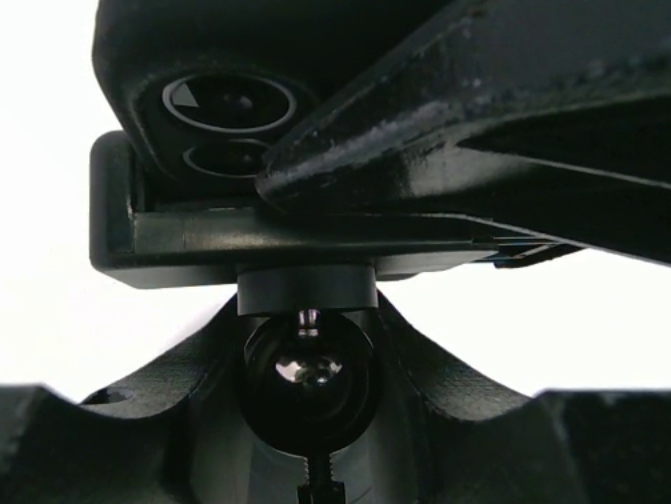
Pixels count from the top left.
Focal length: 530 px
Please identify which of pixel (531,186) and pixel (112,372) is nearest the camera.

That would be pixel (531,186).

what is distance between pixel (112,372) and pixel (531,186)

It's about 0.241 m.

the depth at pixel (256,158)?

Approximately 0.080 m.

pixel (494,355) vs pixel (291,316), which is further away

The farther one is pixel (494,355).

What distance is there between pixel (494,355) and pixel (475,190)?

I'd say 0.223 m.

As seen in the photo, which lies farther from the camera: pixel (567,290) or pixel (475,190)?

I think pixel (567,290).

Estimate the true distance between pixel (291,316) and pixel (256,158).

I get 0.036 m.

